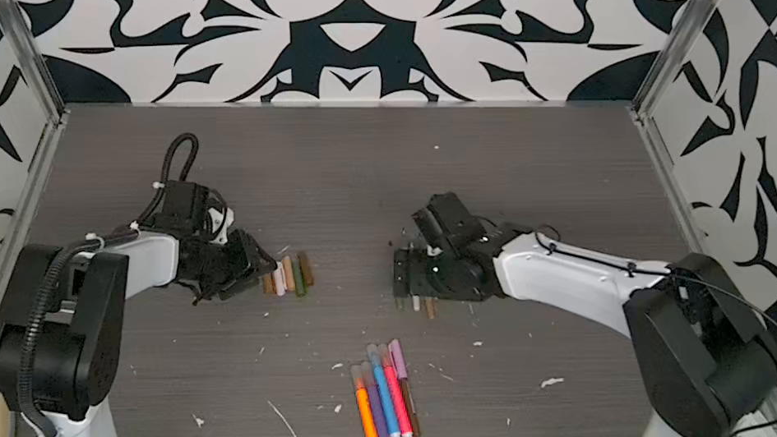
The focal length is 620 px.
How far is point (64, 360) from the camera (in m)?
0.493
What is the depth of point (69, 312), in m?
0.514
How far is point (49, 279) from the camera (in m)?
0.471
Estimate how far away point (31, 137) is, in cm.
123.8
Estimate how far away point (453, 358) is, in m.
0.909
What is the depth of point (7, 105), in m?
1.116
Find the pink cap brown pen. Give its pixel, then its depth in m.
(400, 362), 0.893 m
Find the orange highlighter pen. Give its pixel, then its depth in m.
(368, 428), 0.836 m
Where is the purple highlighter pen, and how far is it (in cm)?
(375, 407), 85.1 cm
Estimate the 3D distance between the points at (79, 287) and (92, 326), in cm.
3.6
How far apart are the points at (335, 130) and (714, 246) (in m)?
0.705
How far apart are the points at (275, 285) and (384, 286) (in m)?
0.171
